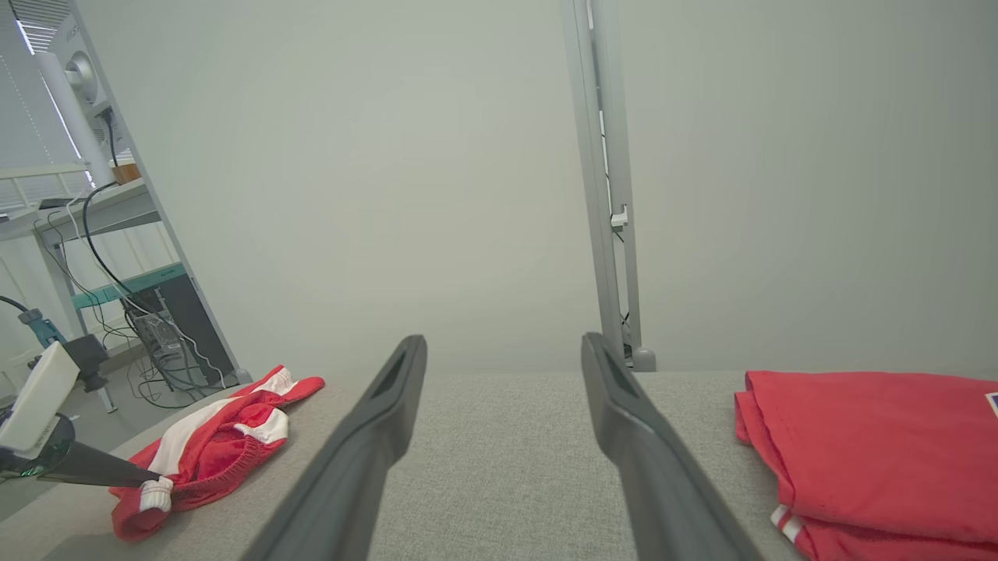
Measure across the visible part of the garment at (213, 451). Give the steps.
True size ≈ 25.2 cm
Edges: (112, 512), (323, 385)
Size in the image = √((323 - 112)² + (512 - 385)²) = 246 px
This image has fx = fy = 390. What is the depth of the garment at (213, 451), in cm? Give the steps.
Depth = focal length · true size / size in the image = 390 · 25.2 / 246 = 40.0 cm
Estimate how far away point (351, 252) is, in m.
0.809
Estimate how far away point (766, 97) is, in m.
0.521
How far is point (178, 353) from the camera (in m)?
1.562
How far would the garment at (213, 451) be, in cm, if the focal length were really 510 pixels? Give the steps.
Depth = focal length · true size / size in the image = 510 · 25.2 / 246 = 52.2 cm
